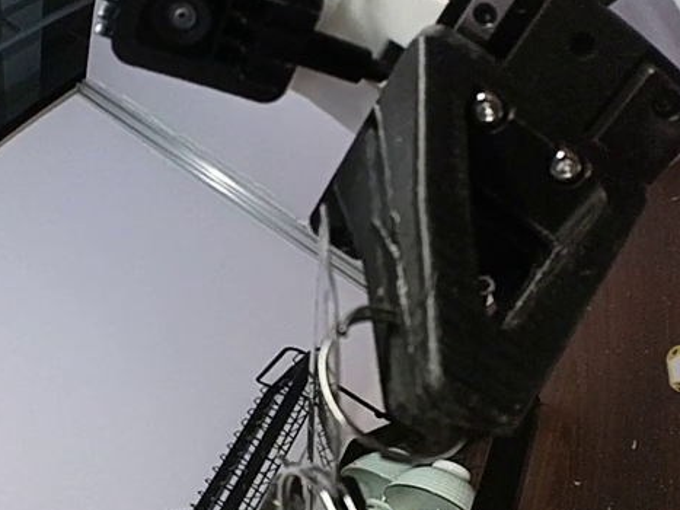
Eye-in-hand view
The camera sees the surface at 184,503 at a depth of 65.0 cm.
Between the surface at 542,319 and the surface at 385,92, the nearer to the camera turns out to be the surface at 542,319.
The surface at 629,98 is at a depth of 9.6 cm.
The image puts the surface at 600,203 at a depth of 9.3 cm.
